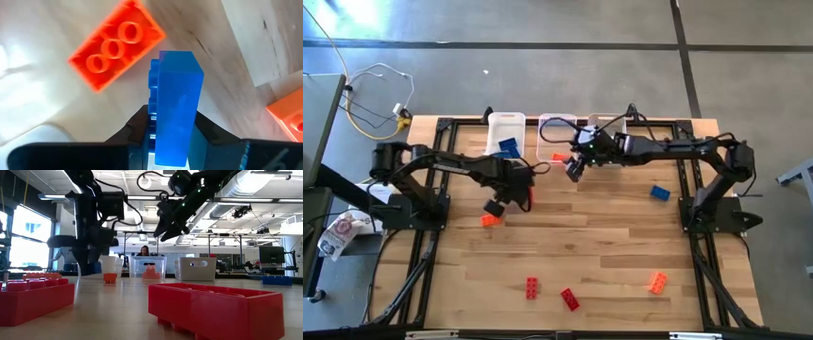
How far away does the surface at (259,123) sit from the point where this was shot? Roughly is fine. Say it as you would aloud. Twelve centimetres
Is the blue block at pixel (175,108) further away from the camera than the surface at (20,74)? Write 1 for yes and 0 for no. 0
What's the depth to the surface at (220,59)? Roughly is fine. Say it as you would aloud. Eleven centimetres
Which of these is closer to the viewer: the surface at (134,130) or the surface at (212,14)? The surface at (134,130)
Looking at this photo, what's the depth of the surface at (287,88)? Roughly is fine. Say it as you would aloud. Eleven centimetres
Depth to the surface at (206,20), please. Roughly is fine. Say it as you would aloud. Eleven centimetres
How far is the blue block at pixel (175,108) located from the surface at (134,130)? Roughly is fine. Say it as you would aloud. Two centimetres
